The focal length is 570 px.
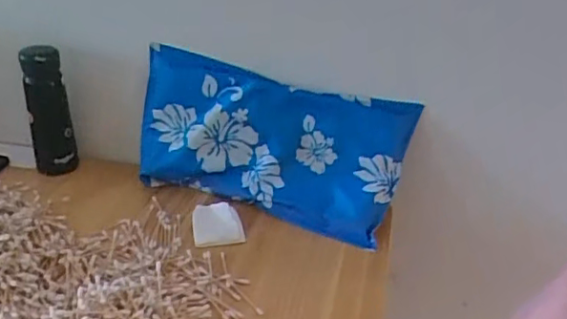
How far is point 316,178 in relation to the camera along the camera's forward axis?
0.726 m

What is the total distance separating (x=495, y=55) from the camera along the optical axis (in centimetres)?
84.3

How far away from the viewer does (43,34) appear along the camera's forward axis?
720 millimetres

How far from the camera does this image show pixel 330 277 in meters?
0.678

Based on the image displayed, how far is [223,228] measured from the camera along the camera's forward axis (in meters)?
0.701

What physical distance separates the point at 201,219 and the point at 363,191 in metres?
0.205

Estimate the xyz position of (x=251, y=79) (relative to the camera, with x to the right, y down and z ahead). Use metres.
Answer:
(-0.039, -0.096, 0.682)

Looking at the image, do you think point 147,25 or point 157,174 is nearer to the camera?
point 147,25

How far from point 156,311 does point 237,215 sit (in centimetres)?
17.8

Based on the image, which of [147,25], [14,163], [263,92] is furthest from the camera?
[14,163]

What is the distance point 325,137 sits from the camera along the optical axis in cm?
71.4

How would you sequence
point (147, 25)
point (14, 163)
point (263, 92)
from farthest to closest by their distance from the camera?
1. point (14, 163)
2. point (263, 92)
3. point (147, 25)

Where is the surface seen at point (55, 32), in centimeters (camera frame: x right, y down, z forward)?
(-28.1, -15.6, 69.8)

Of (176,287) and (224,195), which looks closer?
(176,287)

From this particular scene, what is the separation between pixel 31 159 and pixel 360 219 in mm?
465

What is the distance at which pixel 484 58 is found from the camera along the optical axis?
0.843 metres

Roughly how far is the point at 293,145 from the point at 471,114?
0.259m

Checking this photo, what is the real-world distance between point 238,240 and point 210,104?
172 millimetres

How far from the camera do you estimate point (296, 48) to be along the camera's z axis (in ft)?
2.514

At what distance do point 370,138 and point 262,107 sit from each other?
0.464ft

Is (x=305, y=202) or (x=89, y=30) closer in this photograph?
(x=89, y=30)

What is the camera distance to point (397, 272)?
29.96 inches

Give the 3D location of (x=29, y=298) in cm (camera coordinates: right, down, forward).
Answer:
(-25.9, 14.1, 57.6)
